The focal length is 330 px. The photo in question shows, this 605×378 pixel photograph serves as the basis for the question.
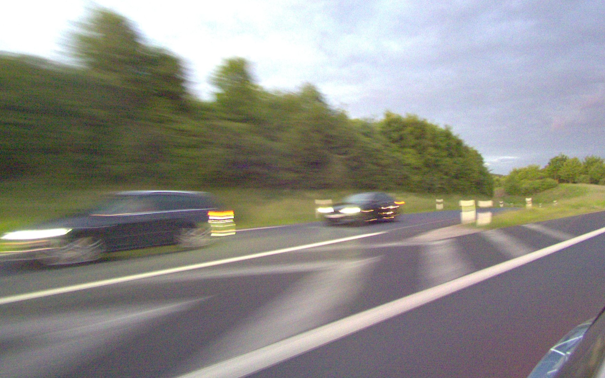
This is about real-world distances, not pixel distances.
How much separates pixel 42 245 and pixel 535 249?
10934 millimetres

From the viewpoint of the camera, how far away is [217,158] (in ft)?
60.6

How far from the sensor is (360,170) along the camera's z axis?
3016 centimetres

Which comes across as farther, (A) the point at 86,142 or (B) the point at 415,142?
(B) the point at 415,142

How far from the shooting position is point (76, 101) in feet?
48.8

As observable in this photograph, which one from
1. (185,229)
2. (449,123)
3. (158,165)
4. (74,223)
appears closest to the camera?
(74,223)

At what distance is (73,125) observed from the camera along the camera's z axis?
539 inches

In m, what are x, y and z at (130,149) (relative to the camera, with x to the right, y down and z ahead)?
(-8.20, -1.84, 15.51)

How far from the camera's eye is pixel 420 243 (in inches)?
351

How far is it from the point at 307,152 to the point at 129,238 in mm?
18214

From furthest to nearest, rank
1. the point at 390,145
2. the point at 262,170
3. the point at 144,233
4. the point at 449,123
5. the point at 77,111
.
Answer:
the point at 449,123 > the point at 390,145 > the point at 262,170 > the point at 77,111 > the point at 144,233

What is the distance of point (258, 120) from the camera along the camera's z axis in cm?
2405

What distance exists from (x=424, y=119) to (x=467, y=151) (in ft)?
82.5

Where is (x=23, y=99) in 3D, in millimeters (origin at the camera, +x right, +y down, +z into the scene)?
(-11130, -3425, 12884)

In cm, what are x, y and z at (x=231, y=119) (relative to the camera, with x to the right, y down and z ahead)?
(-499, -474, 2296)

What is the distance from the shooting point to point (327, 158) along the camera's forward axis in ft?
87.6

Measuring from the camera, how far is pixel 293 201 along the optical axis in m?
20.6

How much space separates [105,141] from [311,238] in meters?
12.4

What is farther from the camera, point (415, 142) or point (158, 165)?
point (415, 142)

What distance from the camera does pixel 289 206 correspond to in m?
19.5

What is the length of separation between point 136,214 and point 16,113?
9860 millimetres

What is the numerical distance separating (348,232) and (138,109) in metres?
13.9

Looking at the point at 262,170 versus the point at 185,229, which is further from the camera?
the point at 262,170
